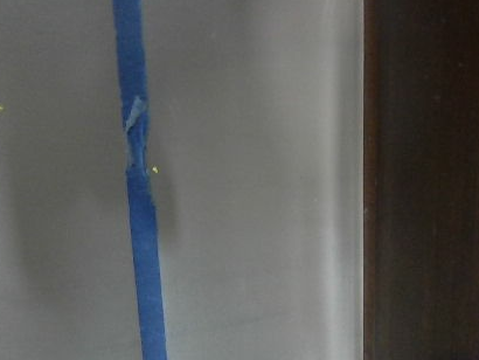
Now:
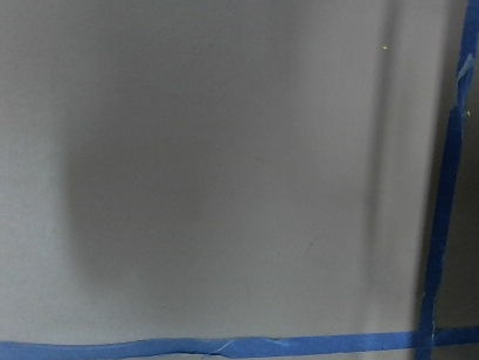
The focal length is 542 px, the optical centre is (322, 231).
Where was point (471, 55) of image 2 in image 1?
[139, 98]
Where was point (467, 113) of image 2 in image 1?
[153, 170]
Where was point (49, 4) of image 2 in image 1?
out of view
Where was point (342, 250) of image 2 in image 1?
out of view
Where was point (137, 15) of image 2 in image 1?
out of view
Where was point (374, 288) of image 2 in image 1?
out of view
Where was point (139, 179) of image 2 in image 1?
out of view
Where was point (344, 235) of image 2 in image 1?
[5, 351]
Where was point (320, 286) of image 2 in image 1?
out of view
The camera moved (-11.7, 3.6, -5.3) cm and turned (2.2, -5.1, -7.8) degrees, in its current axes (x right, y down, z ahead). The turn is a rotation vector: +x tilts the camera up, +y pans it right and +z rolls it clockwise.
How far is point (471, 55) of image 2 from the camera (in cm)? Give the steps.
Match in image 1: (139, 98)
Lens distortion: small
Corrected for the turn = (139, 98) rotated by (-2.2, 5.1, 7.8) degrees = (210, 103)
Parallax in x = 210 - 471 = -261 px
Pixels from centre = 210 - 322 = -112 px
Depth = (focal length × move right - pixels from centre × move ahead) / parallax = (542 × (-11.7) - (-112) × (-5.3)) / (-261) = (-6341.4 - 593.6) / (-261) = -6935 / (-261) = 26.6 cm
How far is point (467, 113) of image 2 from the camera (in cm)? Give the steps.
Match in image 1: (153, 170)
Lens distortion: small
Corrected for the turn = (153, 170) rotated by (-2.2, 5.1, 7.8) degrees = (213, 174)
Parallax in x = 213 - 467 = -254 px
Pixels from centre = 213 - 322 = -109 px
Depth = (focal length × move right - pixels from centre × move ahead) / parallax = (542 × (-11.7) - (-109) × (-5.3)) / (-254) = (-6341.4 - 577.7) / (-254) = -6919.1 / (-254) = 27.2 cm
